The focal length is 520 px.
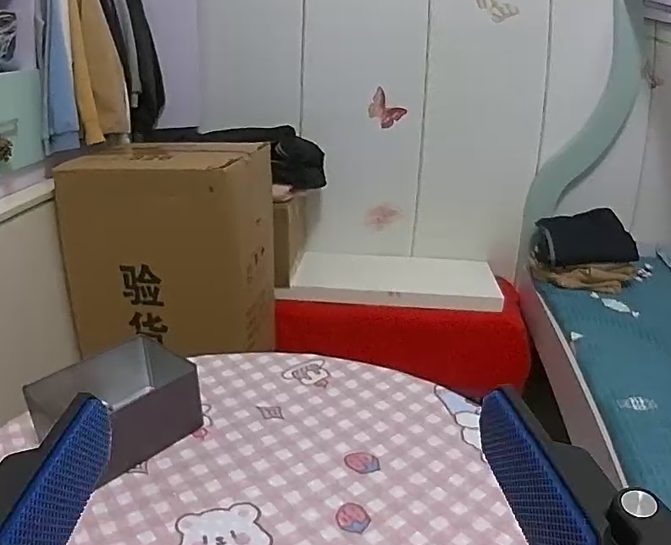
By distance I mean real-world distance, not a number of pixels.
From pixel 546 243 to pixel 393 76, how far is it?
0.694 meters

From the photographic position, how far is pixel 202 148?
121.1 centimetres

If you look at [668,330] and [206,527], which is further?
[668,330]

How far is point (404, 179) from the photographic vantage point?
1.690m

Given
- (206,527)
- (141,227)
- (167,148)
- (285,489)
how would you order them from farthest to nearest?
(167,148), (141,227), (285,489), (206,527)

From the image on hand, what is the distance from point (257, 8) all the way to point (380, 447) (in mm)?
1482

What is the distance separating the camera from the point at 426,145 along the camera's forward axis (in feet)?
5.373

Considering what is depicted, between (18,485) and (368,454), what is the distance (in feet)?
1.328

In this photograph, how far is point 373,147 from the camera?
1.659 meters

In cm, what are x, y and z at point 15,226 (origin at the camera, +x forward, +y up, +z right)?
(95.5, 9.6, -67.1)

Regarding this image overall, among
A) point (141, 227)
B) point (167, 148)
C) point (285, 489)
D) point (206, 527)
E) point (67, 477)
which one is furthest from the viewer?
point (167, 148)

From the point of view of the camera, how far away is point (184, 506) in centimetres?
37.7

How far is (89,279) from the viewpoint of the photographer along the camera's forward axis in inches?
44.33

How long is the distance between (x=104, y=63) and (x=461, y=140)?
1.095 meters

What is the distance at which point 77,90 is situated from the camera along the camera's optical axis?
1.121m

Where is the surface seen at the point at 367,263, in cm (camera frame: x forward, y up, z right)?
(171.0, 2.9, 10.4)

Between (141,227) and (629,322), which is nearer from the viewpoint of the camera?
(141,227)

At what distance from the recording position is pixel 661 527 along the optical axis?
6.8 centimetres

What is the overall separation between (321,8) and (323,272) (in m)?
0.839

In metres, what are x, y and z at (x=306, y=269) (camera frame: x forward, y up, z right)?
(1.647, 0.009, -0.092)

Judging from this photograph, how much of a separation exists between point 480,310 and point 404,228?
0.417 meters

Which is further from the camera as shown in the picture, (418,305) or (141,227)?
(418,305)

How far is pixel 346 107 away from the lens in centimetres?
161.7
